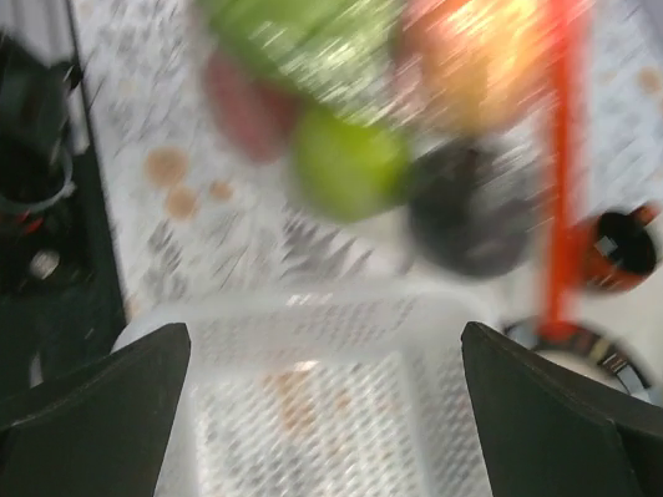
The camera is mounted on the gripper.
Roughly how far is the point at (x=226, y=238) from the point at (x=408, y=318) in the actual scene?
17.9 centimetres
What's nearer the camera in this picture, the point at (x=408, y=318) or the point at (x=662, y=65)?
The point at (x=408, y=318)
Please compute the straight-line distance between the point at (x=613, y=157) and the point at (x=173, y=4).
52.3 centimetres
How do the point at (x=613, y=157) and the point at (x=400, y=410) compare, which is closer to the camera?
The point at (x=400, y=410)
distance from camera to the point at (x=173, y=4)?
52.0 centimetres
